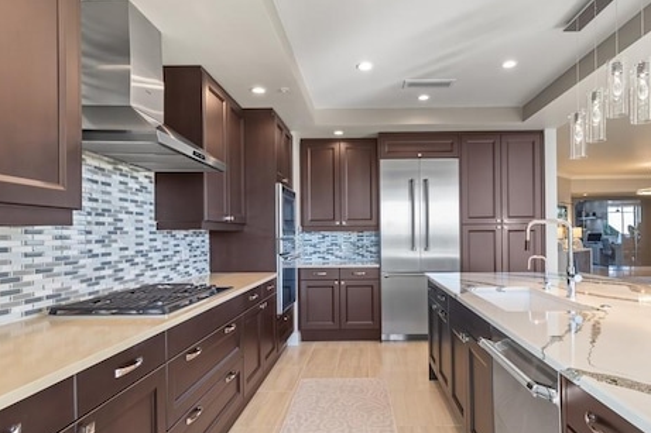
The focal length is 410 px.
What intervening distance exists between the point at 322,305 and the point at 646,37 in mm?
3797

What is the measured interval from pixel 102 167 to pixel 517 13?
8.82ft

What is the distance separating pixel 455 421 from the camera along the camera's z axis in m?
2.53

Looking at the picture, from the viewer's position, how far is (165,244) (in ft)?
10.1

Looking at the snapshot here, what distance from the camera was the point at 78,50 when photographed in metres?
1.68

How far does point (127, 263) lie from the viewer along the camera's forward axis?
2625mm

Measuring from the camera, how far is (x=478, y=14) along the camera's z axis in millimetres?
2633

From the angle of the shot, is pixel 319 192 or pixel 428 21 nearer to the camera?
pixel 428 21

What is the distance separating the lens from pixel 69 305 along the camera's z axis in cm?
197

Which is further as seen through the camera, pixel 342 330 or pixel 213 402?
pixel 342 330

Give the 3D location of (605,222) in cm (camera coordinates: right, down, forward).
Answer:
(804, 17, 1104)

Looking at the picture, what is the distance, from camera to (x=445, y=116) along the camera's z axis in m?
4.53

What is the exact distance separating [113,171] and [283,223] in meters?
1.80

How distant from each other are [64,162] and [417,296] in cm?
389

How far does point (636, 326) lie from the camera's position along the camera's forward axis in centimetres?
129

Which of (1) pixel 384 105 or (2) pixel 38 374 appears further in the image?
(1) pixel 384 105

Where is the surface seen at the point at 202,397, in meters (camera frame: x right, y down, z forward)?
(-0.62, 0.93, 2.09)

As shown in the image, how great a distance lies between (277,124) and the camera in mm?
4216

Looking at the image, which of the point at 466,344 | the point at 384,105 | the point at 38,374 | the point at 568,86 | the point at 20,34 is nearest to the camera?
the point at 38,374

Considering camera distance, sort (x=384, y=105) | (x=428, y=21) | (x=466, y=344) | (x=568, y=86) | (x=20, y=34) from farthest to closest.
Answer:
(x=384, y=105)
(x=568, y=86)
(x=428, y=21)
(x=466, y=344)
(x=20, y=34)

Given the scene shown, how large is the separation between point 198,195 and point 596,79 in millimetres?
3250

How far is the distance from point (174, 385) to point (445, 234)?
3618mm

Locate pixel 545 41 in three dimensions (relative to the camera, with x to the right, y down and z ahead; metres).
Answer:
(1.63, -1.29, 2.96)
